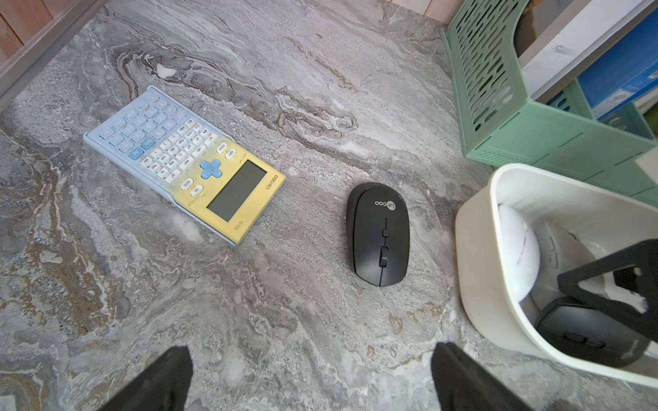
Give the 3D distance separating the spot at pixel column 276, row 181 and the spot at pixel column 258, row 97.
11.6cm.
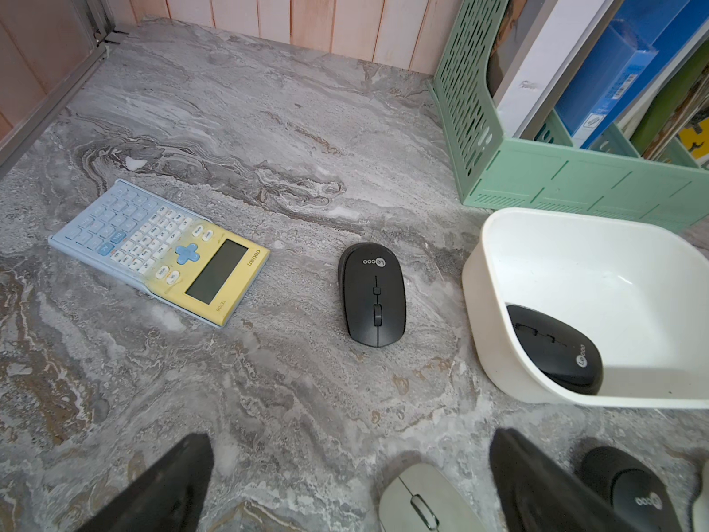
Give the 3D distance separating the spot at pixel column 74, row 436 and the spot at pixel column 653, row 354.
50.5cm.
